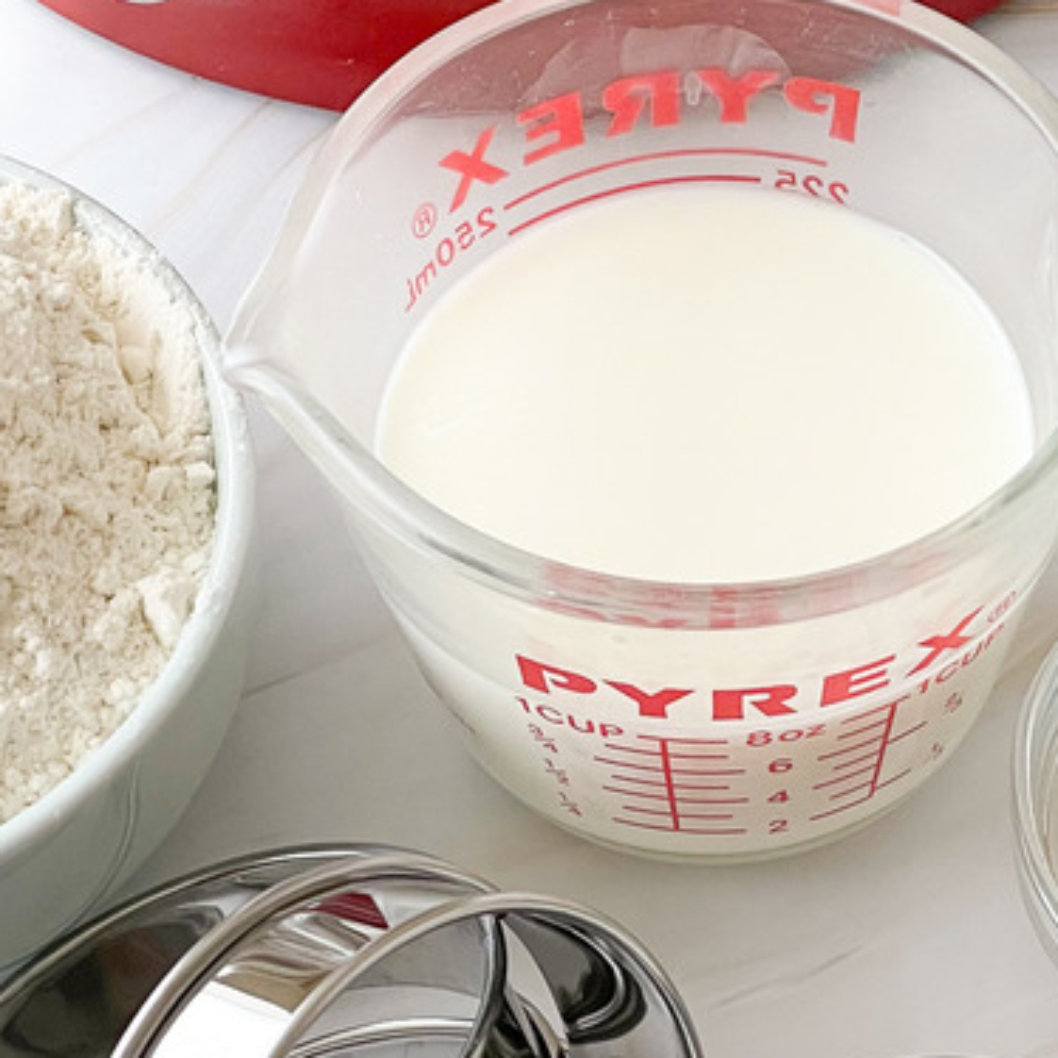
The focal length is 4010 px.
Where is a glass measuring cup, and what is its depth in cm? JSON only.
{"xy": [816, 134], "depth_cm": 49.6}
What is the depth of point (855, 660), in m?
0.445
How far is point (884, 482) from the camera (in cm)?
46.7
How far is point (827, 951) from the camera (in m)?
0.478
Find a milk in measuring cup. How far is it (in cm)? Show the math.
Position in the image: (714, 485)
Endpoints: (686, 185), (742, 852)
Span in pixels = √((742 - 686)² + (852 - 185)²) = 669 px
Actual span ≈ 7.9 cm
Distance = focal length × actual span / span in pixels = 4010 × 7.9 / 669 = 47.4 cm
